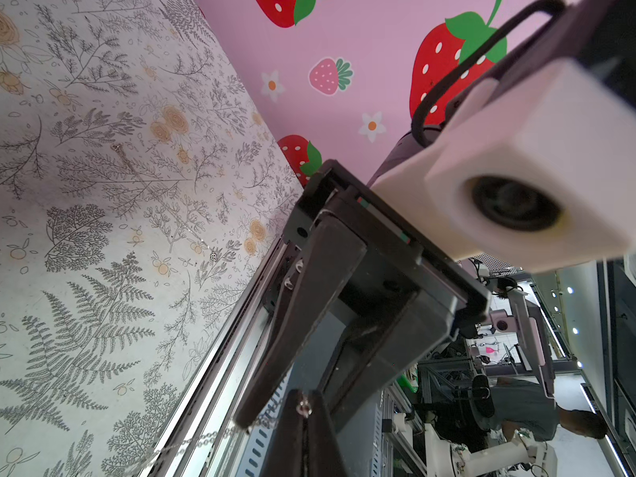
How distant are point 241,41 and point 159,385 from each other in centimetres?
62.6

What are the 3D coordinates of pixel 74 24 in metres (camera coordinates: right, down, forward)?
(-0.285, -0.234, 0.314)

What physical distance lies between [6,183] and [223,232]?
0.750ft

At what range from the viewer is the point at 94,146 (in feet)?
0.960

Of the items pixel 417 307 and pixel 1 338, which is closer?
pixel 417 307

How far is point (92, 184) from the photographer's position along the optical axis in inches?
11.07

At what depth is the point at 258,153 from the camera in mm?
556

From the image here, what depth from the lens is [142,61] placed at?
38.1 centimetres

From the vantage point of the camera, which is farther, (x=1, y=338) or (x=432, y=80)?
(x=432, y=80)

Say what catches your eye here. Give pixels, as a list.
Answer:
- thin silver chain (200, 442)

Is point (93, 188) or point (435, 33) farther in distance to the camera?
point (435, 33)

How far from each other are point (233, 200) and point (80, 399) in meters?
0.306

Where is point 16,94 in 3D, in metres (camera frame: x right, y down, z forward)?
(-0.283, -0.128, 0.249)

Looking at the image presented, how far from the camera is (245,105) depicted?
567 millimetres

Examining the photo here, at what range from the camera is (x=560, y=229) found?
67 mm

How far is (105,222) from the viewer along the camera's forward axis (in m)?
0.281

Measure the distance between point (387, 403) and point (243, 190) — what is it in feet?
2.143

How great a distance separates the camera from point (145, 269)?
30.2 cm
